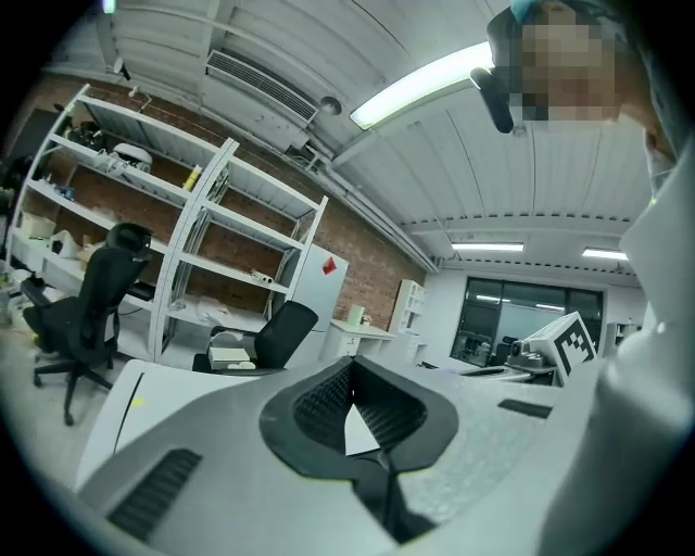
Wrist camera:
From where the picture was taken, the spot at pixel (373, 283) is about 3.16 m away.
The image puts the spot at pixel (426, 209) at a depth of 2.55 m.
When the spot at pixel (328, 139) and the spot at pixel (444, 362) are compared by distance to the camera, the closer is the spot at pixel (328, 139).
